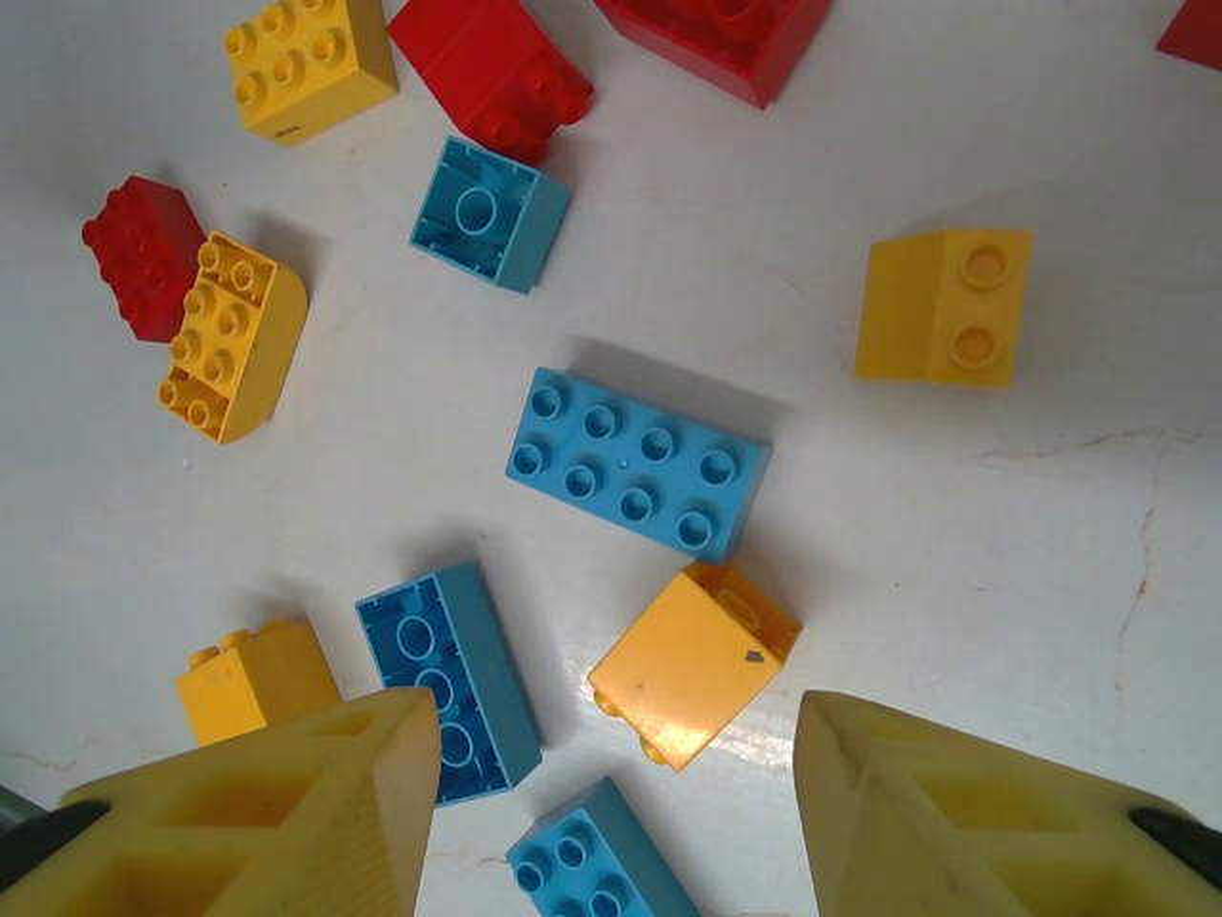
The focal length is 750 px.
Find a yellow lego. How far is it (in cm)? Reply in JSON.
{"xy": [711, 640], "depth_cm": 17.3}
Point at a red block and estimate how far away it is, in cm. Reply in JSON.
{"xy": [146, 237], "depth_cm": 25.0}
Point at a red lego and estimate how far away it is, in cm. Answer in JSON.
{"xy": [745, 46], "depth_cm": 17.5}
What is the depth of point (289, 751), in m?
0.07
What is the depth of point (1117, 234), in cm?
16.6
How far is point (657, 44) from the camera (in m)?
0.19
